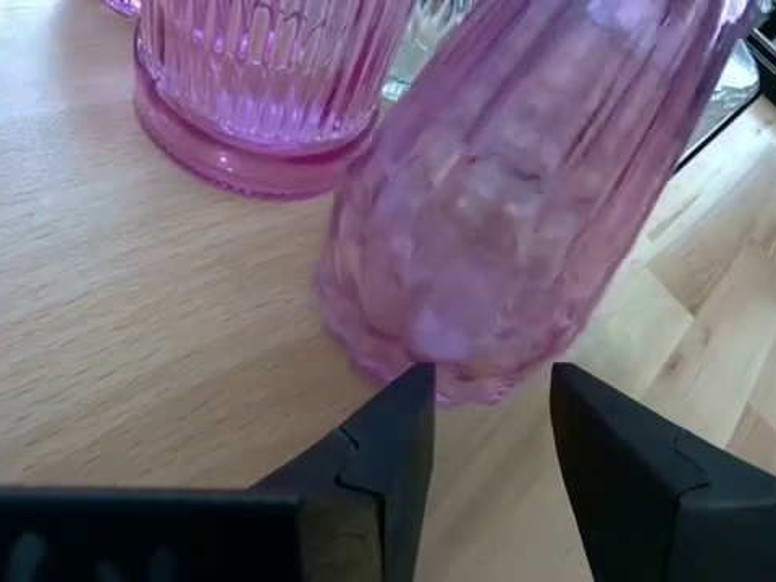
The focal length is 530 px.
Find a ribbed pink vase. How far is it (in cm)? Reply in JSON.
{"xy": [261, 70], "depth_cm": 11.7}
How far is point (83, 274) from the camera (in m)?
0.11
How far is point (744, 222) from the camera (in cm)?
36.3
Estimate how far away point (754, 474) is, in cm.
6.3
